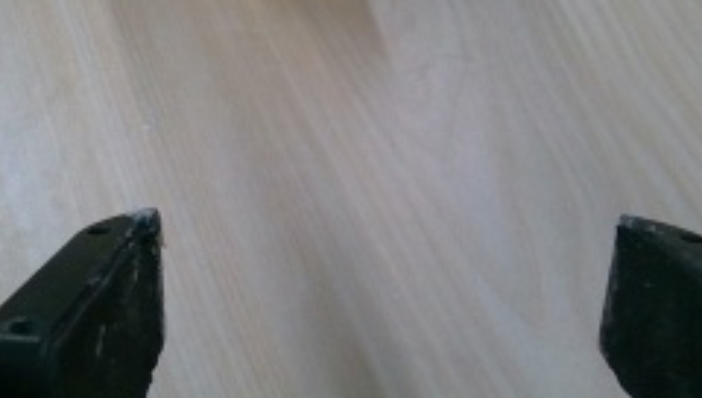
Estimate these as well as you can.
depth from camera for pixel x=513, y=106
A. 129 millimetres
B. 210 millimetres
B. 210 millimetres

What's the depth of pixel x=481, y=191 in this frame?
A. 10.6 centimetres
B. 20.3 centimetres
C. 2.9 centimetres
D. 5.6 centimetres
B. 20.3 centimetres

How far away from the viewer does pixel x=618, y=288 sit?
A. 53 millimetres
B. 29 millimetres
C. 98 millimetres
C. 98 millimetres

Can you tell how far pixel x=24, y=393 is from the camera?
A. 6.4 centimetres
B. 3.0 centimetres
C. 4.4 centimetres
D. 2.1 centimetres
A. 6.4 centimetres

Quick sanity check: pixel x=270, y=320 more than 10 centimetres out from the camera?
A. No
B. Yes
B. Yes

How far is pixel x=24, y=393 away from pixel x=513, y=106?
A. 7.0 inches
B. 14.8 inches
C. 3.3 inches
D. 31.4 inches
A. 7.0 inches

